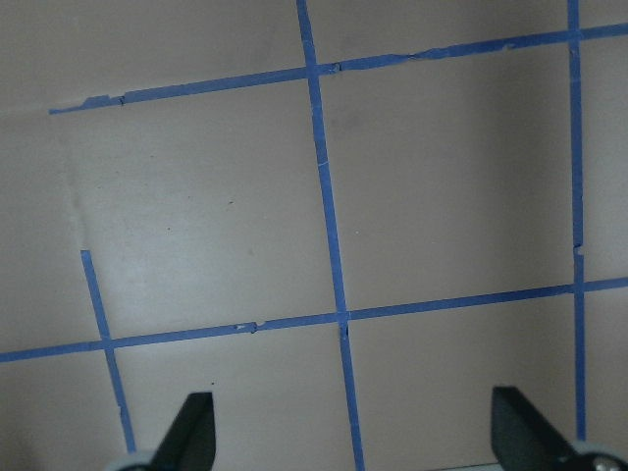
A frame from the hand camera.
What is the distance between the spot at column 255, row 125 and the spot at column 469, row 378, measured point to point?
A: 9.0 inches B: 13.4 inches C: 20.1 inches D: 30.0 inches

B

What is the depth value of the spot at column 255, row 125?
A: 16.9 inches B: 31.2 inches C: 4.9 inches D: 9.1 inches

A

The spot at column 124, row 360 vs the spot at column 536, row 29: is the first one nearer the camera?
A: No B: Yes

A

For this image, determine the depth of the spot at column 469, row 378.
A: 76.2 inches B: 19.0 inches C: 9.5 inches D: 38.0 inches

B

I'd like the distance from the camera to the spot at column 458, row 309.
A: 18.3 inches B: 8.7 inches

A

